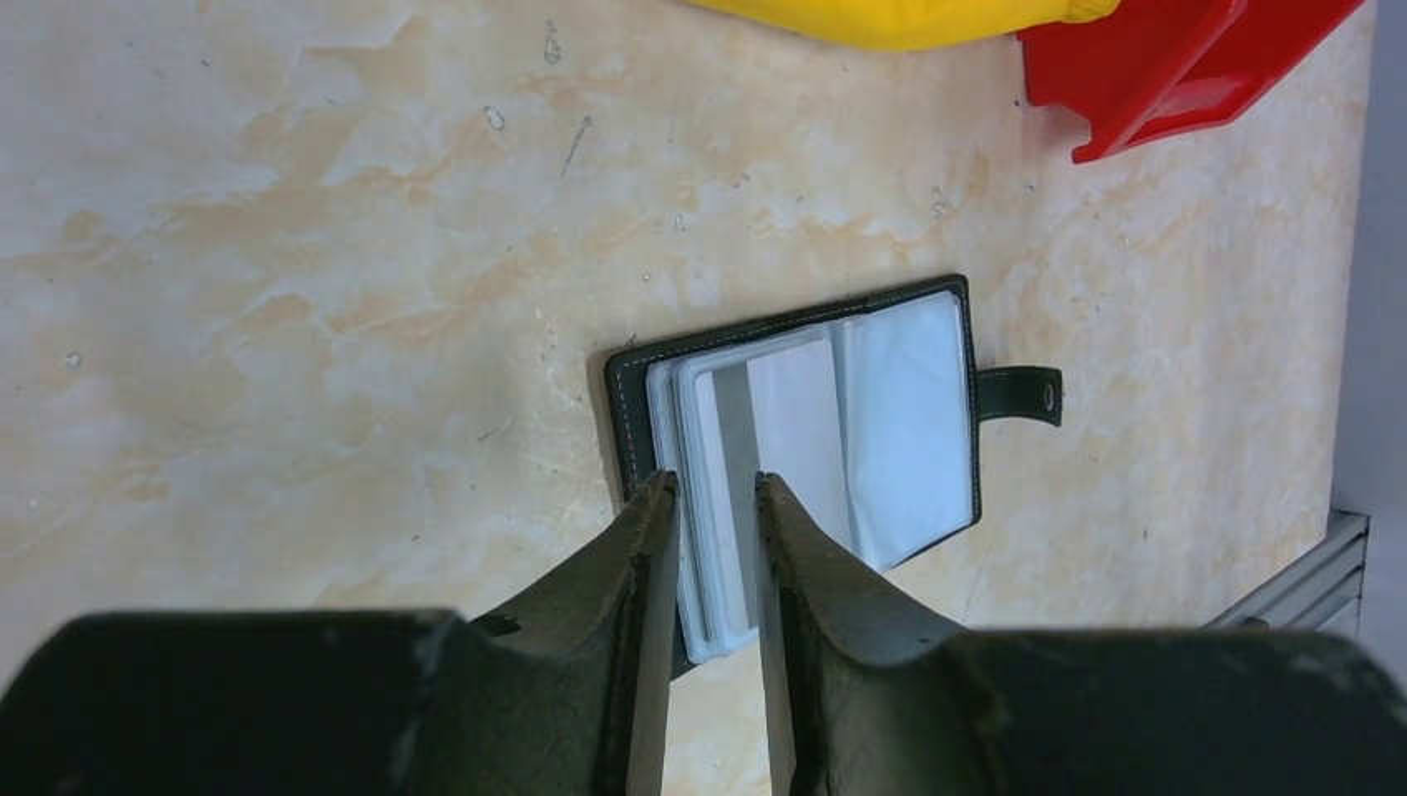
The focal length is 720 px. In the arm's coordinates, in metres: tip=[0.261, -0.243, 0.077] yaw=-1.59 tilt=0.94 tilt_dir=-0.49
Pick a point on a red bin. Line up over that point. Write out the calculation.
Red bin: at (1160, 70)
Going straight down, the gripper lands at: (594, 452)
Gap right in the picture ≈ 0.173 m
Gap up in the picture ≈ 0.121 m
Picture right, in the arm's axes = (cos(yaw), sin(yaw)) = (cos(-1.59), sin(-1.59)) = (-0.019, -1.000)
Picture up, in the arm's axes = (-sin(yaw), cos(yaw)) = (1.000, -0.019)
Move = gap right × picture right + gap up × picture up = 0.173 × (-0.019, -1.000) + 0.121 × (1.000, -0.019) = (0.118, -0.175) m
Target = tip + move = (0.261, -0.243) + (0.118, -0.175) = (0.379, -0.418) m
Length of the move = √(0.118² + (-0.175)²) = 0.211 m
Already lined up (within 0.02 m)? 0.211 ≥ 0.02, so no
